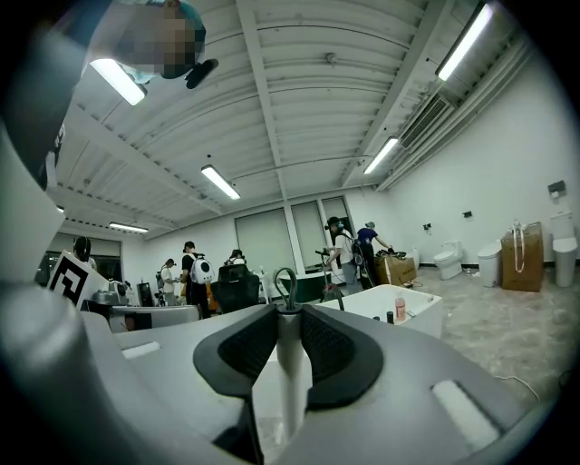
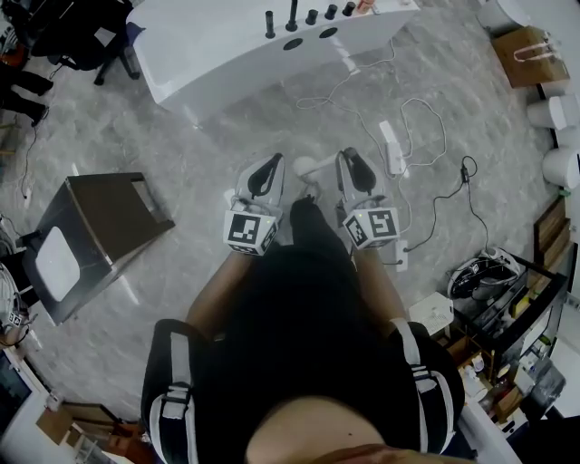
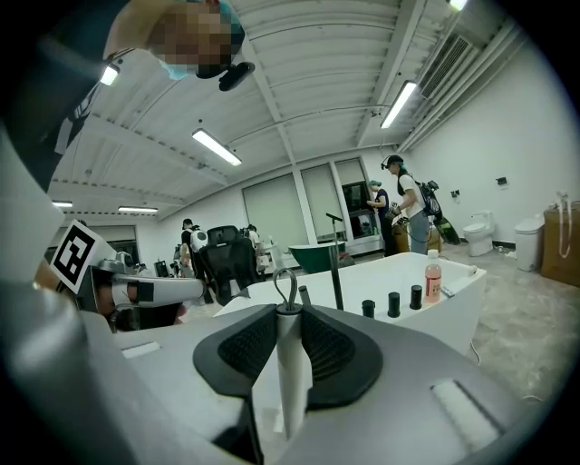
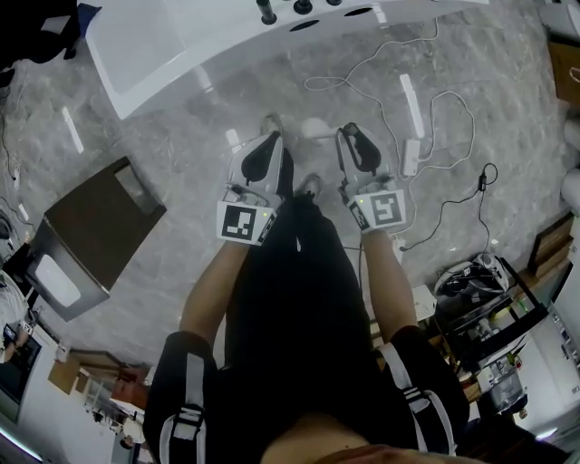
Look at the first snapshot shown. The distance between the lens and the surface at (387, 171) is 3.19 m.
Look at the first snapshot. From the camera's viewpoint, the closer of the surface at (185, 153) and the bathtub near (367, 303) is the bathtub near (367, 303).
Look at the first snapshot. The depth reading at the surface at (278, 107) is 1.30 m.
